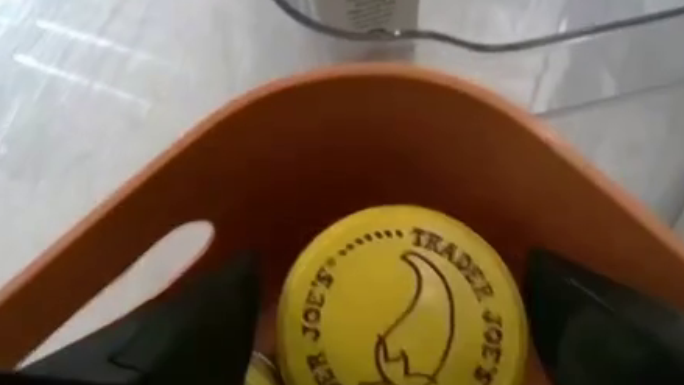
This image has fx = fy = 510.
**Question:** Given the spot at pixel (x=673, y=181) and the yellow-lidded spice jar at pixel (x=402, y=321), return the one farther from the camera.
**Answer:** The spot at pixel (x=673, y=181) lies farther out.

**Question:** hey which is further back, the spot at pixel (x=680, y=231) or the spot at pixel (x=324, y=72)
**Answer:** The spot at pixel (x=680, y=231).

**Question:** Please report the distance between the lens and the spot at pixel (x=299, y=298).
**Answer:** It's about 100 millimeters away.

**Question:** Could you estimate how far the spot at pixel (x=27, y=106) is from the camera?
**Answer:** It's 244 millimeters away.

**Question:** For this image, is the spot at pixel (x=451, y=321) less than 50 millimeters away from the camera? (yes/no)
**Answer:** no

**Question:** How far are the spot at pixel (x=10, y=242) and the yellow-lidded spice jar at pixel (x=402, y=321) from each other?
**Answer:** Around 209 millimeters, point to point.

